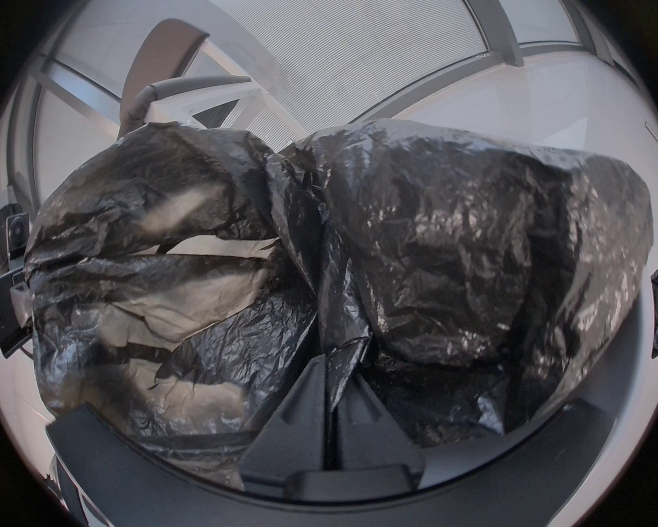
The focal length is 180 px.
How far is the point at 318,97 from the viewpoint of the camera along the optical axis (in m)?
0.566
